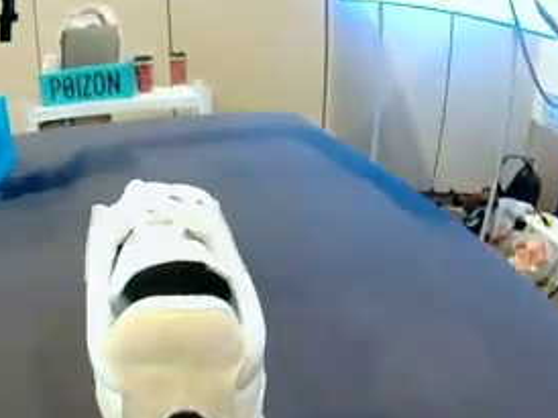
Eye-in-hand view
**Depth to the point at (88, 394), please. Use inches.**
9.4 inches

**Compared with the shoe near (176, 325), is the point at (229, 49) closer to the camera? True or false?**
False

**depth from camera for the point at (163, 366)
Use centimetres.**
13.7 centimetres

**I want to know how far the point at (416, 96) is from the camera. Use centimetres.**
243.4 centimetres

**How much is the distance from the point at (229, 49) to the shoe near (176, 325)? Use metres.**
2.197 metres

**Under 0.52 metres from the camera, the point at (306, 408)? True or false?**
True

